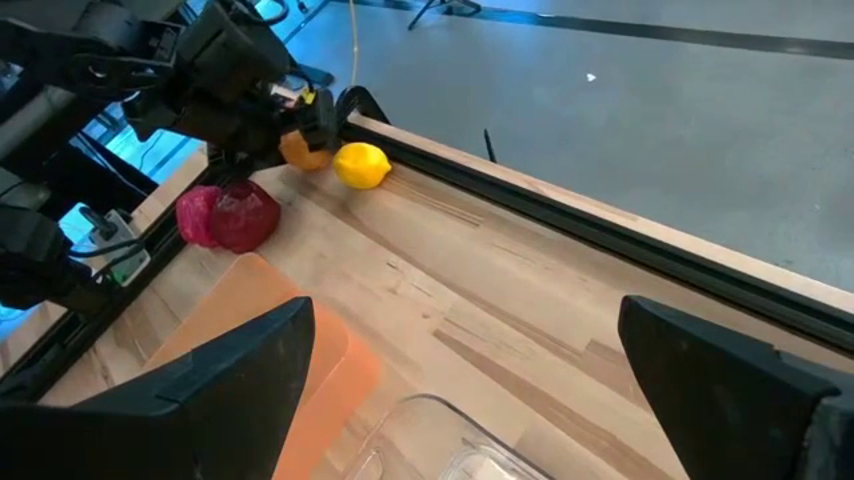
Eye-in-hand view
[request] If the robot's rightward approach in the camera view was meant to end in line with the black frame rail at (574,212), which error did it make, overshot or stopped short? Return JSON.
[reply] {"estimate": "stopped short"}
[request] Moving leftward in the image from the yellow lemon at (360,166), is the gripper heading toward or away from the black frame rail at (574,212)? Return JSON.
[reply] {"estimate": "away from"}
